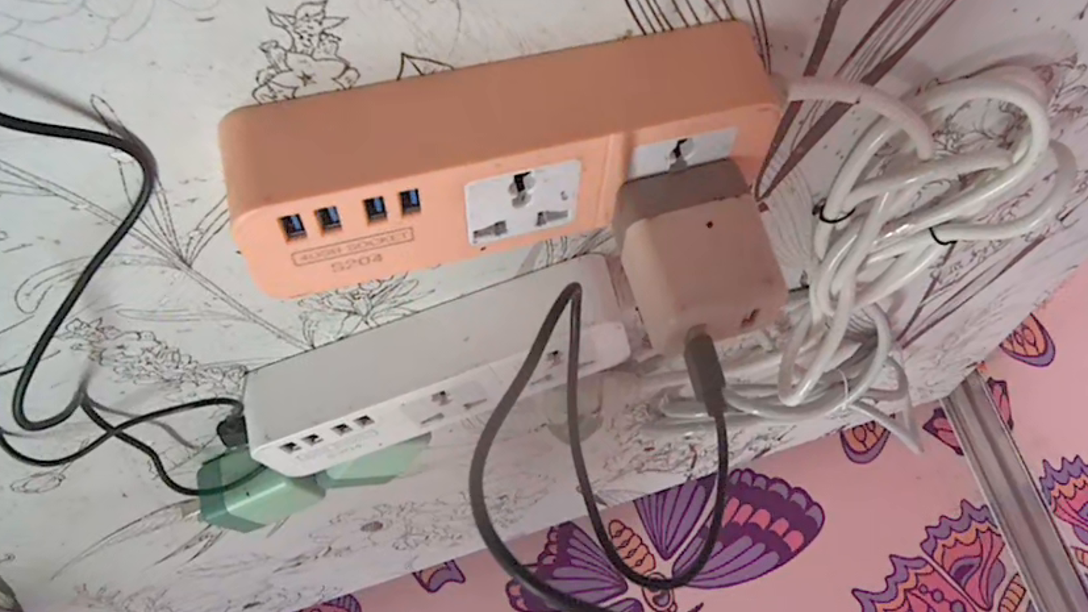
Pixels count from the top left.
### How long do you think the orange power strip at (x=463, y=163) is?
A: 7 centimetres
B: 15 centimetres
B: 15 centimetres

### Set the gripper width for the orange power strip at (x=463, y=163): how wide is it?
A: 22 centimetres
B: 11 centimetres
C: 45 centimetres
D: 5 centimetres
D: 5 centimetres

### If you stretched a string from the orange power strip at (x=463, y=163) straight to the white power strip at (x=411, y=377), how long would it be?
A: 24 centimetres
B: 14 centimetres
B: 14 centimetres

